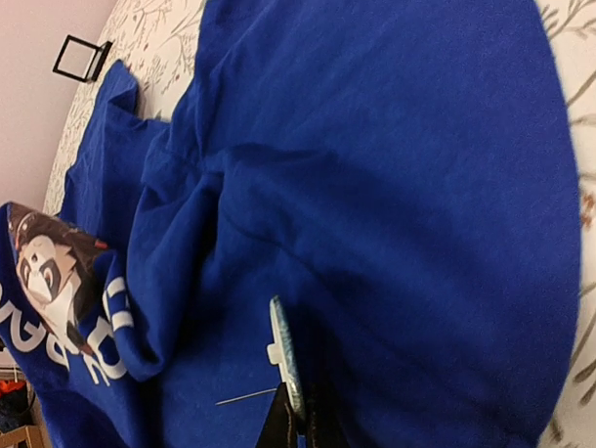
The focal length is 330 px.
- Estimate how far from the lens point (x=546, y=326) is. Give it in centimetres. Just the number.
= 6.2
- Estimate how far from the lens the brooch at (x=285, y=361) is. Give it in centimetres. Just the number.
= 8.5
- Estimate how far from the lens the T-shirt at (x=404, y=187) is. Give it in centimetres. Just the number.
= 9.4
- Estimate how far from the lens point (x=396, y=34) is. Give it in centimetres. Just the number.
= 10.3
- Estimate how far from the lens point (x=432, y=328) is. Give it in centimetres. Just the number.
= 8.0
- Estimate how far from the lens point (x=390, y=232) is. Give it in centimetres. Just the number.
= 9.2
